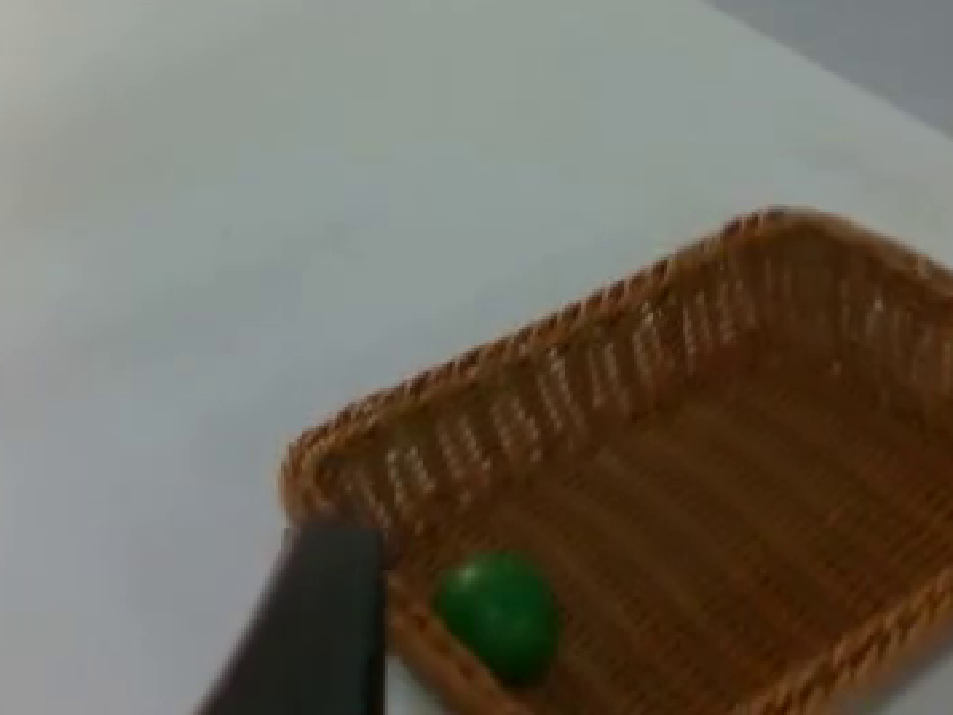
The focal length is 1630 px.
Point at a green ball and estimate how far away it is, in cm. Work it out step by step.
Location: (496, 603)
Opposite edges: (460, 566), (551, 657)
Size in the image = √((551 - 460)² + (657 - 566)²) = 129 px
Physical size ≈ 4.2 cm
Distance = focal length × physical size / size in the image = 1630 × 4.2 / 129 = 53.1 cm
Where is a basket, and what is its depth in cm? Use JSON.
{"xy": [769, 456], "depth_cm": 66.0}
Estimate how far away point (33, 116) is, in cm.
86.8
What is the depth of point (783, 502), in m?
0.640
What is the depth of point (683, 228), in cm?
79.6
